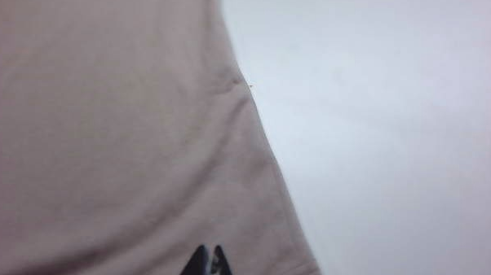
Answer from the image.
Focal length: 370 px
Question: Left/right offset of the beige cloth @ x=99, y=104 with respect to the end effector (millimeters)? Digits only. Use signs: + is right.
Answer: -117

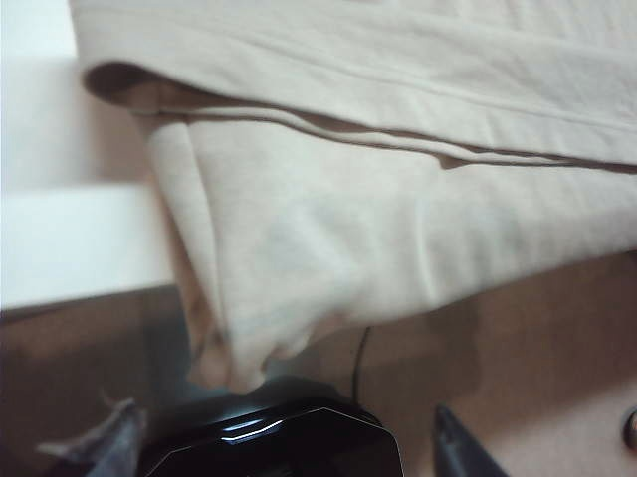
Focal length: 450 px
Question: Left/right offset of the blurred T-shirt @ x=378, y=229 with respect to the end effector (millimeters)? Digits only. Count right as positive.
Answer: 27

